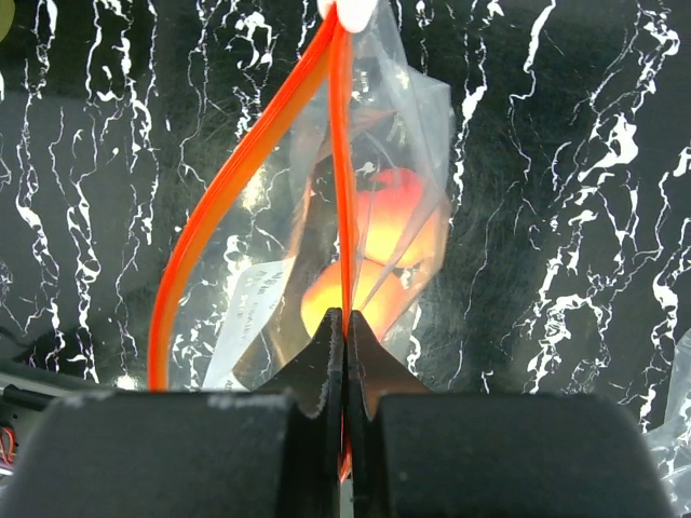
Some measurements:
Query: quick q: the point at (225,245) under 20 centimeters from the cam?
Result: No.
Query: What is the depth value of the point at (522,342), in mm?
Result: 394 millimeters.
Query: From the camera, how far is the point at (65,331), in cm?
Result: 45.2 centimeters.
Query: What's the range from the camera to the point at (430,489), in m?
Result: 0.029 meters.
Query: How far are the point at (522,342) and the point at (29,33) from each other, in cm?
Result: 52.4 centimeters.
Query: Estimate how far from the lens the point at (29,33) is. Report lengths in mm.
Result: 370 millimeters.
